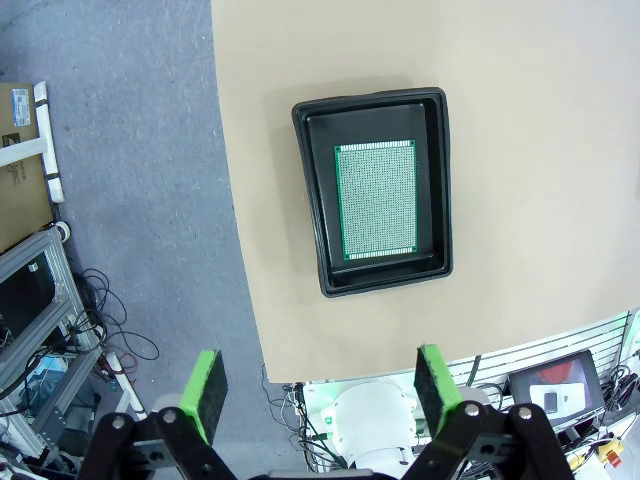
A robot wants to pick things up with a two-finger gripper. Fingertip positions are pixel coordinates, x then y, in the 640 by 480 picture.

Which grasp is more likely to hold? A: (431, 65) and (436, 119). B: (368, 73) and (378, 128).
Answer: B

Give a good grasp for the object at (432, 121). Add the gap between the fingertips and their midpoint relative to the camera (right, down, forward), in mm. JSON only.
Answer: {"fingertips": [[293, 200], [333, 197]], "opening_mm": 39, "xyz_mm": [-6, -44, 344]}

